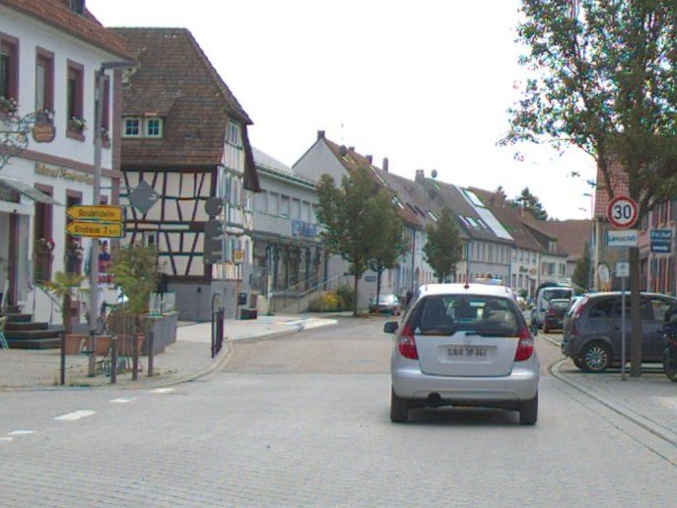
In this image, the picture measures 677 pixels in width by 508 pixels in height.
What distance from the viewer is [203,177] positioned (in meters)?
70.8

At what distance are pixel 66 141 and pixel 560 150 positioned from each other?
17.5m

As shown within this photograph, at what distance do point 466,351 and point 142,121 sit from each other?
2186 inches

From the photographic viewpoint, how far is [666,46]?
28044 millimetres

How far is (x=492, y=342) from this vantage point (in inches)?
712

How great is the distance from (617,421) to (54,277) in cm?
2668

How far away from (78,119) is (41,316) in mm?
5761

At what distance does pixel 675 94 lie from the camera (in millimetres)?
27903

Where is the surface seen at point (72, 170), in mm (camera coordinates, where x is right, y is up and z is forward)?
(-7115, 2144, 44701)

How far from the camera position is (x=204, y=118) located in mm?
72066

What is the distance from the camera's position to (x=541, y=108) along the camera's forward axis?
97.8 feet

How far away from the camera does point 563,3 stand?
29661mm

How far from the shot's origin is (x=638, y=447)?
51.7ft

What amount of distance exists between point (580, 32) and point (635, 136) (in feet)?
9.05

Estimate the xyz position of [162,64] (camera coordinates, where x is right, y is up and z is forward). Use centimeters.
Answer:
(-786, 816, 7416)

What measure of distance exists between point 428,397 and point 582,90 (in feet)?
45.5

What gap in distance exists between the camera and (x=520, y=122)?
30.2 meters

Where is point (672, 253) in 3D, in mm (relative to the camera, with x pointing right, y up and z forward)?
(15130, 46, 71286)
